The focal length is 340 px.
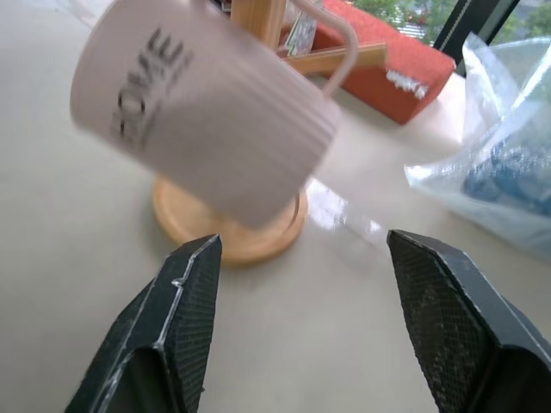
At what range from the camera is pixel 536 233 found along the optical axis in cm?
30.7

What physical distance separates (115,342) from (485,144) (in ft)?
1.093

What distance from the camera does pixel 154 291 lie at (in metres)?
0.068

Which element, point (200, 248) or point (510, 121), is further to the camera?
point (510, 121)

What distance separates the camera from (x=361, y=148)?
0.363m

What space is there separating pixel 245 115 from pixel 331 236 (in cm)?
15.3

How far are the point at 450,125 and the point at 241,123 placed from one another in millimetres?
364

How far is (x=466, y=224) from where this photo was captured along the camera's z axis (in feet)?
1.015

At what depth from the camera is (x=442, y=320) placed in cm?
6.9

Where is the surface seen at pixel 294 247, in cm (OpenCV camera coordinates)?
(1.8, 3.2, 26.5)

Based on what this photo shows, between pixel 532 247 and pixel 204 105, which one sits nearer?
pixel 204 105

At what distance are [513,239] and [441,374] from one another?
11.70 inches

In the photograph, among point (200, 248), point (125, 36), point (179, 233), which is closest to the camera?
point (200, 248)

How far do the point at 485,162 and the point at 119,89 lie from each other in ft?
1.004

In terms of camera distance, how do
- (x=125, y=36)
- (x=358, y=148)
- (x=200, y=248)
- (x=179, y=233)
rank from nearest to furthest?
(x=200, y=248), (x=125, y=36), (x=179, y=233), (x=358, y=148)

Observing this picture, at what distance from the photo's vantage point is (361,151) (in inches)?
14.09

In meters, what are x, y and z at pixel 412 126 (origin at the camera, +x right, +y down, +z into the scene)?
(0.170, -0.095, 0.407)

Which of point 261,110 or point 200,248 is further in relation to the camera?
point 261,110

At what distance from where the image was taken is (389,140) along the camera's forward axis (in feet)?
1.253

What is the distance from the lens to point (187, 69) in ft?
0.474

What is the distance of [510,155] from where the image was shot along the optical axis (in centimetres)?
29.7

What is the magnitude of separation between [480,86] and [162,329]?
0.400 meters

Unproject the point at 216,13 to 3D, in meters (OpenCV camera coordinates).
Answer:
(-0.025, -0.089, 0.154)
